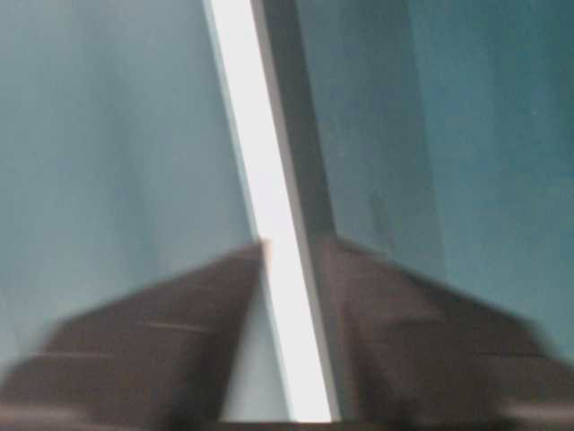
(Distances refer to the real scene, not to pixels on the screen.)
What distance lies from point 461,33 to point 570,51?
0.157 ft

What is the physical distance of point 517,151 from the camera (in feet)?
0.877

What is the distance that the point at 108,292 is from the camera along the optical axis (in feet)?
0.975

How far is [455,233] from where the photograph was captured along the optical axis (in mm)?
281

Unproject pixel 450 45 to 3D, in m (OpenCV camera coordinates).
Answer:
(0.075, -0.080, 0.260)

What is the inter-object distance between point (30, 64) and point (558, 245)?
0.865 feet

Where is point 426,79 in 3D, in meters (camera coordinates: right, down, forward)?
(0.065, -0.066, 0.265)

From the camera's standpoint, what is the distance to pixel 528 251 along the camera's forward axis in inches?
10.92

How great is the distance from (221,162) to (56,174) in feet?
0.266

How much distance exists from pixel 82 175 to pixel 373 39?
15.3 cm

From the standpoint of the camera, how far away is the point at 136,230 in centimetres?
29.3

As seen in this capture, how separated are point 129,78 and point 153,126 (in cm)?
2.4

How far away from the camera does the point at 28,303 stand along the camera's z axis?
301mm

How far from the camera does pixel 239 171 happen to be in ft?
0.927

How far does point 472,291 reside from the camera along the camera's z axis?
0.937 ft

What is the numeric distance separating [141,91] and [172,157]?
34 millimetres

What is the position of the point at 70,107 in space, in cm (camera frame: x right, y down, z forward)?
(-10.2, -5.6, 27.9)

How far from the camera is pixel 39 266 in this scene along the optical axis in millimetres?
296
